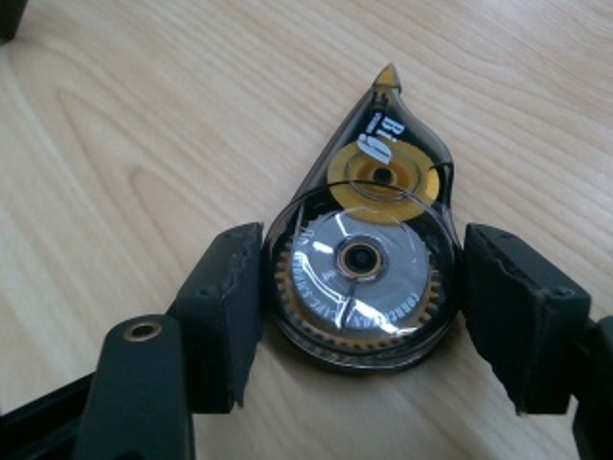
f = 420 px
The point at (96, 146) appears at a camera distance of 13.9 centimetres.
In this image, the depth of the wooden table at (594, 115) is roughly 14.3 centimetres.
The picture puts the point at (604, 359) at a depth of 5.8 centimetres.
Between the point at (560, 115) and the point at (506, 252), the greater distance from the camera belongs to the point at (560, 115).
